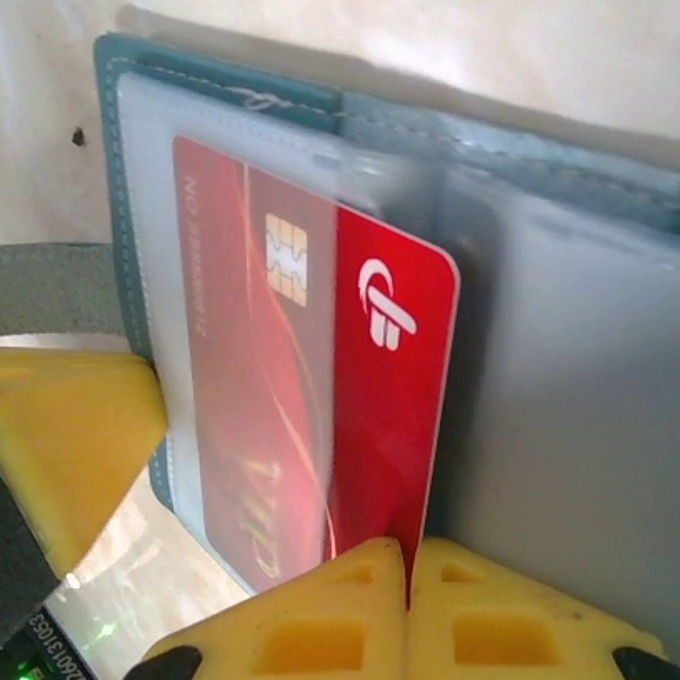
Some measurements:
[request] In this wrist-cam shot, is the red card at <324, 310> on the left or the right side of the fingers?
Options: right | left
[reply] left
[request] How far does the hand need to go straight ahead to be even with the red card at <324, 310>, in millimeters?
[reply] 9 mm.
